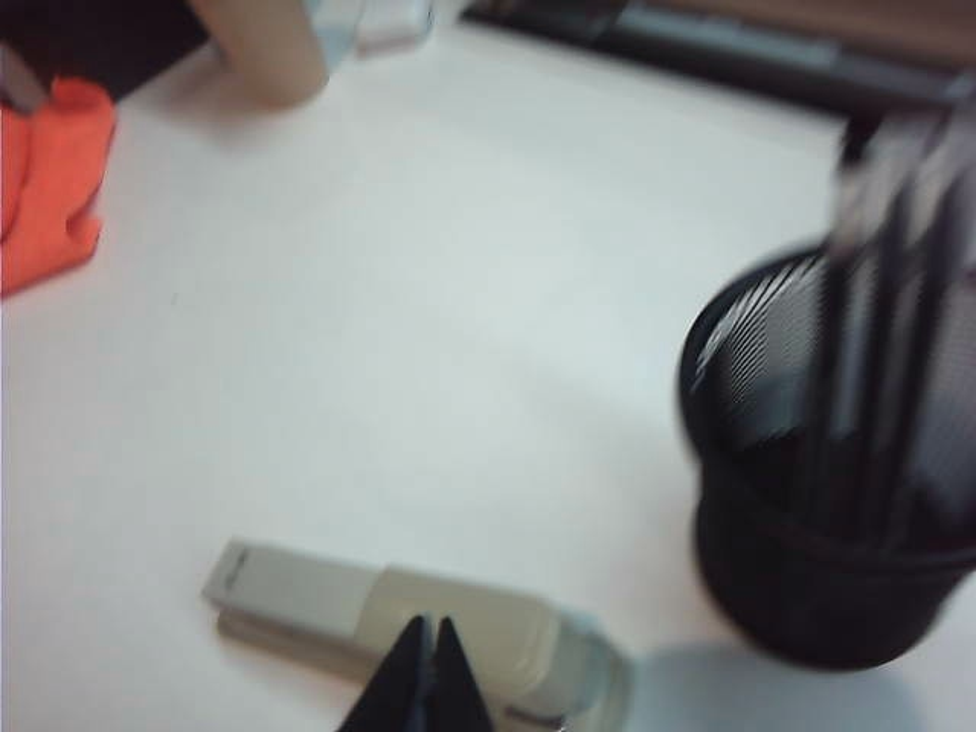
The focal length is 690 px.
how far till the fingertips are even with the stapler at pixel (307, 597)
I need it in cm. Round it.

10

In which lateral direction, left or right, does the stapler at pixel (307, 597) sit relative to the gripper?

left

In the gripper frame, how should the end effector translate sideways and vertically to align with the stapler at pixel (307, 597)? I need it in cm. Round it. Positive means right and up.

(-6, -11)

